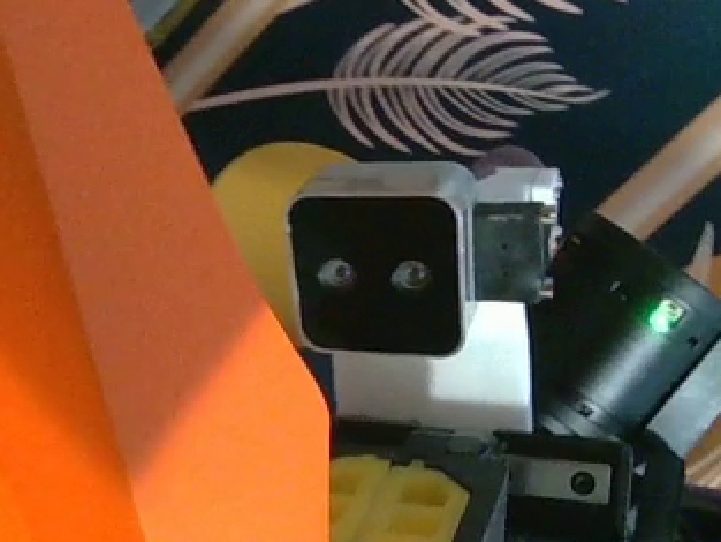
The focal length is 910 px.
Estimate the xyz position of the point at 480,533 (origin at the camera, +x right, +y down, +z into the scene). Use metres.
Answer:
(0.023, 0.051, 0.175)

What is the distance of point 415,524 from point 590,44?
0.632 metres

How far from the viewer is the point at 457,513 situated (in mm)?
182

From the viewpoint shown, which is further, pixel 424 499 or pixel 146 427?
pixel 424 499

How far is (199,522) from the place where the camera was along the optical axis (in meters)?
0.130

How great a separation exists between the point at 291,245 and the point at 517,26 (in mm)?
593

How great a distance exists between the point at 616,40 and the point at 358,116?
210 mm

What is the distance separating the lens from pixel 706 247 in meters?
0.718

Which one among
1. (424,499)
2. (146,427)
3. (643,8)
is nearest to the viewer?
(146,427)

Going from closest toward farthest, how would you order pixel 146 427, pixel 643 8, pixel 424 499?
1. pixel 146 427
2. pixel 424 499
3. pixel 643 8

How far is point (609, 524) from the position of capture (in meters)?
0.219

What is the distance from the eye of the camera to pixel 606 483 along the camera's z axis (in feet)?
0.723

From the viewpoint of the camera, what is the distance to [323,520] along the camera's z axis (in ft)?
0.513

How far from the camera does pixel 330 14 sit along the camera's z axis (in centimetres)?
80.7

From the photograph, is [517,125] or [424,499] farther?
[517,125]

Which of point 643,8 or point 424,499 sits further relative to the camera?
point 643,8

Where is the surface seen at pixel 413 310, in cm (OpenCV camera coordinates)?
(1.2, 1.0, 21.8)

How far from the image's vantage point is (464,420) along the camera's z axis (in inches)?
9.29

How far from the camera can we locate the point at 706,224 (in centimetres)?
72.0

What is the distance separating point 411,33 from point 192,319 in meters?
0.696

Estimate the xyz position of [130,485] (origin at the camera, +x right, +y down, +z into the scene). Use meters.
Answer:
(-0.031, 0.029, 0.120)

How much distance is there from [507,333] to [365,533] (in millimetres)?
71

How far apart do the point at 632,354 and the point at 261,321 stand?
171 mm
